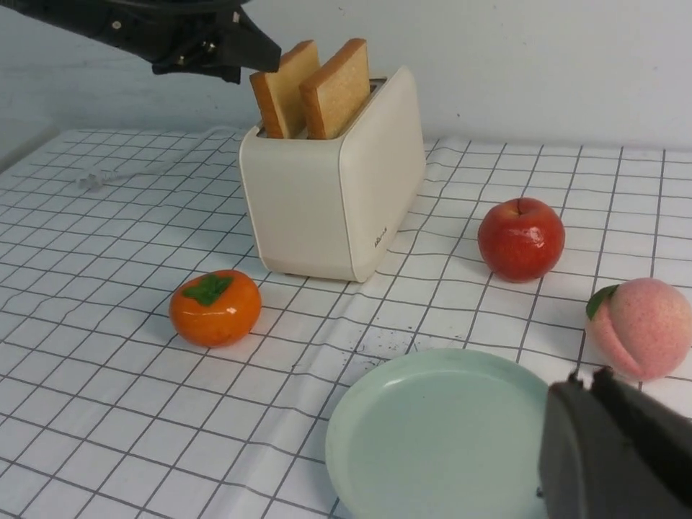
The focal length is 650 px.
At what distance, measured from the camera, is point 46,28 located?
110.8 cm

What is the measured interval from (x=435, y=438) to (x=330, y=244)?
21.9cm

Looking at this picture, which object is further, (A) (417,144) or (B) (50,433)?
(A) (417,144)

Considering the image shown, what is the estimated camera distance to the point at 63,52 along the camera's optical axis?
1.124m

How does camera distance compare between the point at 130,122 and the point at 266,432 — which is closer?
the point at 266,432

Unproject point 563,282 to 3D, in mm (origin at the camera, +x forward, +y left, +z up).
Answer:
(639, -210, -23)

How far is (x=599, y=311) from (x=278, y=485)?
0.283 meters

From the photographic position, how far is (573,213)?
2.396 feet

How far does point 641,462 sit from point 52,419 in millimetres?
603

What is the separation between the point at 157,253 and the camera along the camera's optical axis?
2.618 feet

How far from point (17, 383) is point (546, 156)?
0.666 meters

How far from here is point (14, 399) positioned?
0.623 metres

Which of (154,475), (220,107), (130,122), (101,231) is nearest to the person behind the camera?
(154,475)

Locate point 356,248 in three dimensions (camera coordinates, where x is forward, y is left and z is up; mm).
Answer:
(634, -10, 11)

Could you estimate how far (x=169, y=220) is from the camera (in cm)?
86.2

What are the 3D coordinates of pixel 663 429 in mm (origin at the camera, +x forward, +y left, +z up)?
(92, -44, -24)

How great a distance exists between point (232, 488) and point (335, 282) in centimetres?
26.0

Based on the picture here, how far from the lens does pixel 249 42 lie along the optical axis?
505 mm

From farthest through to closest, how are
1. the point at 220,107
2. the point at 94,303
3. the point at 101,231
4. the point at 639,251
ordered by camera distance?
the point at 220,107 > the point at 101,231 > the point at 94,303 > the point at 639,251

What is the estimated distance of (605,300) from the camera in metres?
0.520

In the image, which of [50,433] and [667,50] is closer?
[50,433]

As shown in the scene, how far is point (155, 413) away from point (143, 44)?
0.313 m

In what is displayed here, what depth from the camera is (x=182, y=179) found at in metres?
0.956
